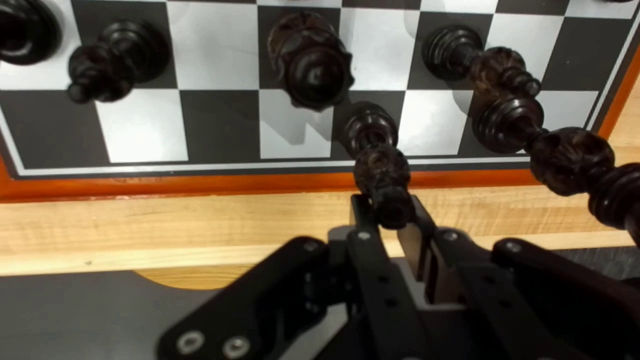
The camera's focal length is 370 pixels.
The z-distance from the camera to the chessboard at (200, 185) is 21.6 cm.
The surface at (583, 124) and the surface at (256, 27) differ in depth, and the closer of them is the surface at (256, 27).
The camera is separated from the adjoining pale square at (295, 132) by 20.2 cm.
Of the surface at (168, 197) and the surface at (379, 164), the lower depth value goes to the surface at (379, 164).
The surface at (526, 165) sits 23.8 cm from the camera.
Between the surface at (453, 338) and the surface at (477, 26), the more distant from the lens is the surface at (477, 26).
